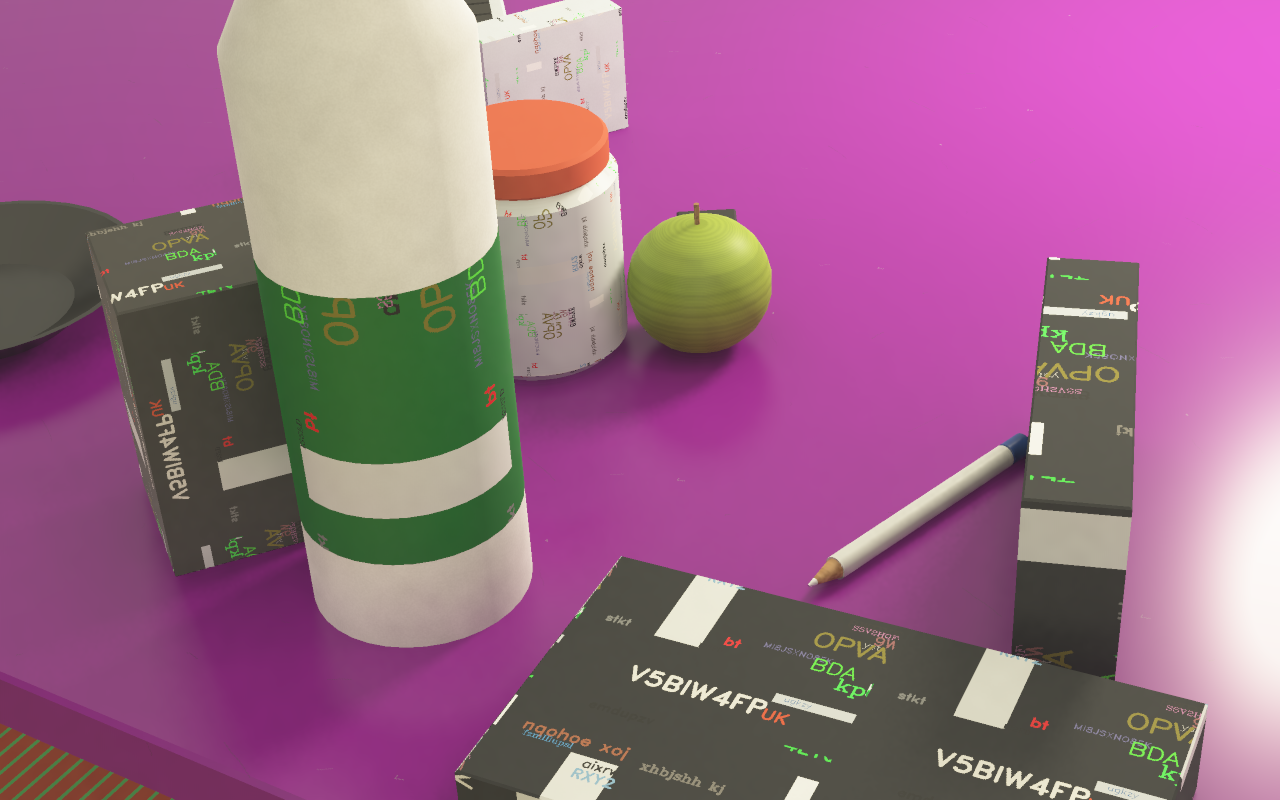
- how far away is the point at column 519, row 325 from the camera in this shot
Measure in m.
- 0.895m.
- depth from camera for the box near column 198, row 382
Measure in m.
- 0.766m.
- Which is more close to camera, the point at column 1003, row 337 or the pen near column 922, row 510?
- The pen near column 922, row 510.
